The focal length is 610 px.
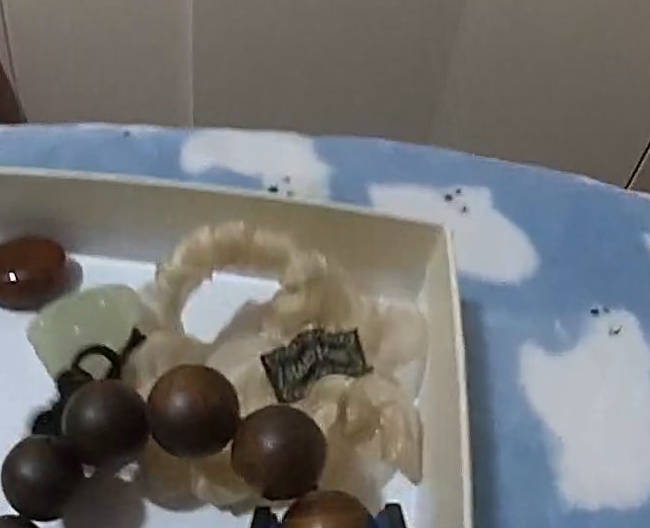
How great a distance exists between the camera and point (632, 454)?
162 mm

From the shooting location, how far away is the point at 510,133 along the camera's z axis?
1023 mm

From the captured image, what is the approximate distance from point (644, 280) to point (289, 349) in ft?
0.485

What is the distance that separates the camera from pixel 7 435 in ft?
0.464

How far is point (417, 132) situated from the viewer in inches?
40.69

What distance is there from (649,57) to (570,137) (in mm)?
213

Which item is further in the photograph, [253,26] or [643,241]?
[253,26]

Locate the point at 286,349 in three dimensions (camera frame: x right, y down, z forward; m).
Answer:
(-0.010, 0.021, 0.151)

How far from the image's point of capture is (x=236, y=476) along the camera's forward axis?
0.439ft

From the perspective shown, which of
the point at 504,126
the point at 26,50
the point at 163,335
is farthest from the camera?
the point at 504,126

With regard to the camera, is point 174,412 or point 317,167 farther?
point 317,167

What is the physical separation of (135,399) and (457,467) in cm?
7.3

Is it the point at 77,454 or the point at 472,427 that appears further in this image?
the point at 472,427

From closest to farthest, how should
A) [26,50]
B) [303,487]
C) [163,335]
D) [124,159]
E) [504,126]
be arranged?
[303,487], [163,335], [124,159], [26,50], [504,126]

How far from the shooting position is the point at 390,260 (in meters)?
0.174

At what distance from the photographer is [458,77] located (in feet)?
3.128

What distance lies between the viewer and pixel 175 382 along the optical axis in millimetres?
126

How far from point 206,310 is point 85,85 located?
907mm

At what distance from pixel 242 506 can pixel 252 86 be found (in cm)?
90.4

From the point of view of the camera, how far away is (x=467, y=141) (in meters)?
1.041

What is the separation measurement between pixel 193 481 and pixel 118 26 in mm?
900

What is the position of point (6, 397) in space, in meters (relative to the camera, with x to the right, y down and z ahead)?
(-0.088, 0.034, 0.149)

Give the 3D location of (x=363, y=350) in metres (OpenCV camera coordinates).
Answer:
(0.010, 0.022, 0.156)
